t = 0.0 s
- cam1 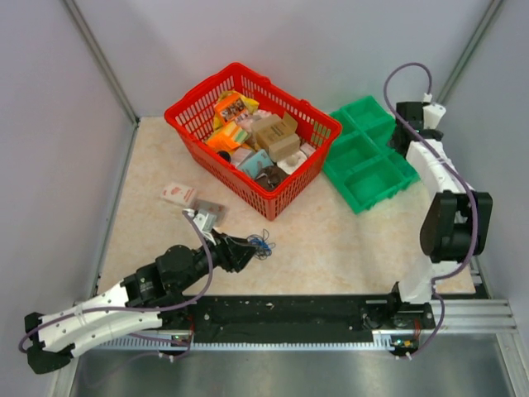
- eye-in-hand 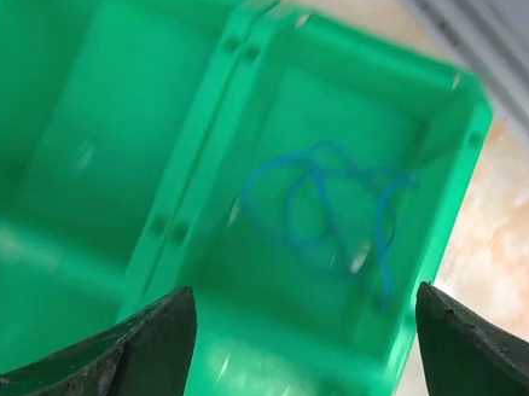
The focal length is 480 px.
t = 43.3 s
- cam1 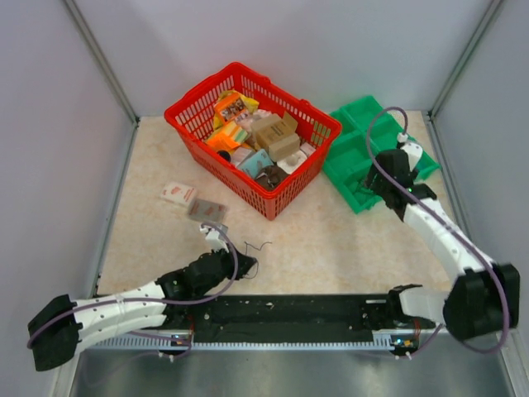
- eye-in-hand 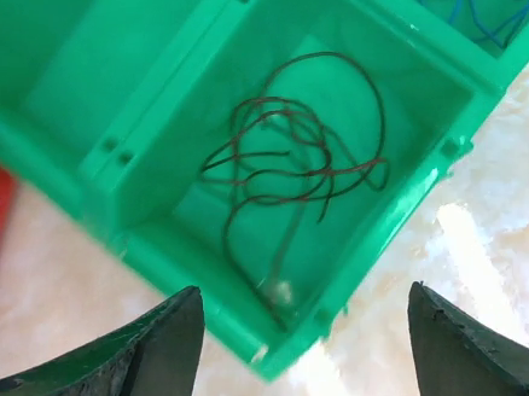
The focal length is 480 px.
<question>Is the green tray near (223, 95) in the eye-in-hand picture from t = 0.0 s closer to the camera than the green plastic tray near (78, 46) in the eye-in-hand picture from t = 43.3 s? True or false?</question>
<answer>True.</answer>
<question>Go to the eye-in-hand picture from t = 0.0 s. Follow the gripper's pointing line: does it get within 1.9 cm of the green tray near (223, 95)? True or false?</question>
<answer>False.</answer>
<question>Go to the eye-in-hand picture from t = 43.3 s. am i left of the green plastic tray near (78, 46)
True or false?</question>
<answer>False.</answer>
